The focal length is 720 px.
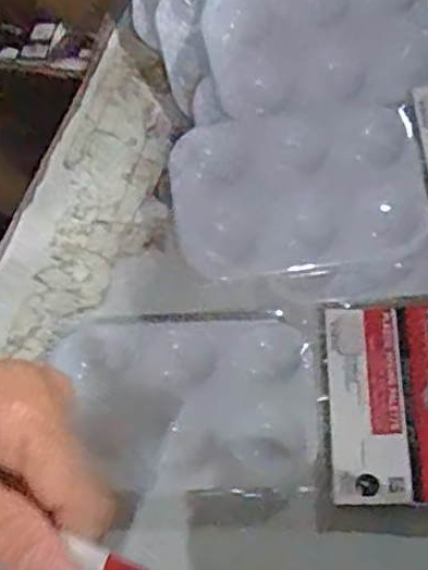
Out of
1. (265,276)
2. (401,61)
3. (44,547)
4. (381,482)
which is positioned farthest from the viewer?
(401,61)

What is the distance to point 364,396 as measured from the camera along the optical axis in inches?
12.98

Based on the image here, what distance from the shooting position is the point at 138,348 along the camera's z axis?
13.95 inches

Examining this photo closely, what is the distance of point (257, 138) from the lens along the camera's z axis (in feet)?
1.311

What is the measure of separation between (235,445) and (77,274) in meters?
0.133

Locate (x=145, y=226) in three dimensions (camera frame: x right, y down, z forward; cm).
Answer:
(-3.6, -2.9, 40.7)

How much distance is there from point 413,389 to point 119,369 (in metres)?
0.139

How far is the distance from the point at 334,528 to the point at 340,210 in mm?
162

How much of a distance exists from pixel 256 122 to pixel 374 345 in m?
0.137

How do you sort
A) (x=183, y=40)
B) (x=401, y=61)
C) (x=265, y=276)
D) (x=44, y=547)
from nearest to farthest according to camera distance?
(x=44, y=547) → (x=265, y=276) → (x=401, y=61) → (x=183, y=40)

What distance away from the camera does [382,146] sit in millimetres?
386

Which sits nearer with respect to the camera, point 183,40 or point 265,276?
point 265,276

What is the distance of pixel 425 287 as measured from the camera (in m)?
0.360

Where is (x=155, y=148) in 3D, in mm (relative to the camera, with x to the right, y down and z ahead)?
(-32, -75, 439)

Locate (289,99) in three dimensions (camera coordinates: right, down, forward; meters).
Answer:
(0.040, -0.095, 0.407)

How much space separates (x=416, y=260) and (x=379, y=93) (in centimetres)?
9.2

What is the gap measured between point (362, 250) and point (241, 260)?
61 mm

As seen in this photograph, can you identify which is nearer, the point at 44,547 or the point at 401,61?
the point at 44,547

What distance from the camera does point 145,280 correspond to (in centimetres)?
38.7

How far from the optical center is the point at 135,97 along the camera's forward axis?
18.34 inches

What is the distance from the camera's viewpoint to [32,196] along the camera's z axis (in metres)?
0.425

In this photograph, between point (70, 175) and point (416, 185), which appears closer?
point (416, 185)

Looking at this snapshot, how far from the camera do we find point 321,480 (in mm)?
310
